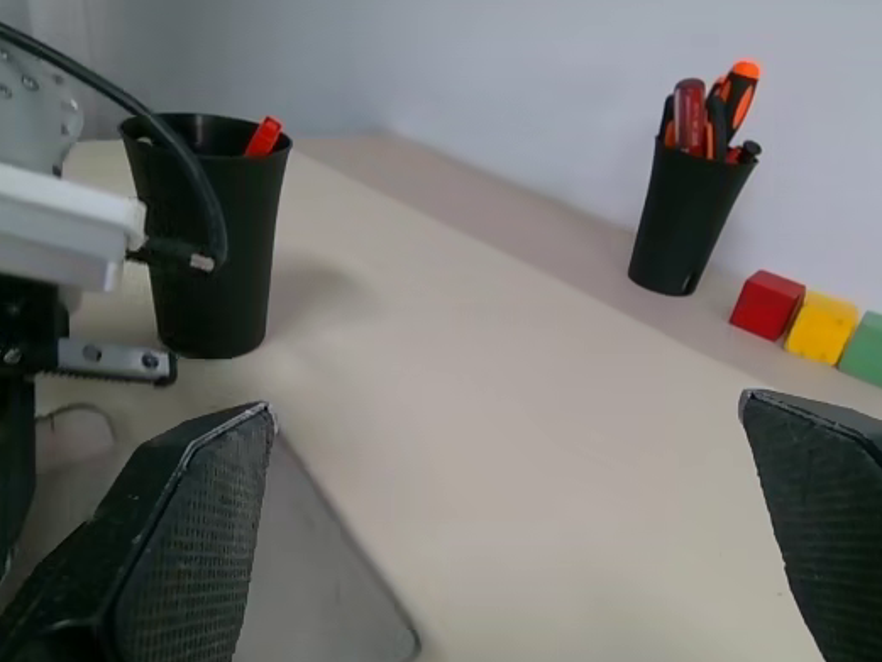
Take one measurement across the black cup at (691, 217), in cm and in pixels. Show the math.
True size ≈ 11.2 cm
Edges: (673, 296), (705, 159)
Size in pixels = √((705 - 673)² + (296 - 159)²) = 141 px
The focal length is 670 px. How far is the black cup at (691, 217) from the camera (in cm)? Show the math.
Distance = focal length × true size / size in pixels = 670 × 11.2 / 141 = 53.2 cm
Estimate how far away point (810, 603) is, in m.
0.082
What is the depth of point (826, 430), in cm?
7.9
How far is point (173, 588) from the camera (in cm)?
6.6
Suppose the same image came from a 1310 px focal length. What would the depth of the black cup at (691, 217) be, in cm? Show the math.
Distance = focal length × true size / size in pixels = 1310 × 11.2 / 141 = 104.1 cm
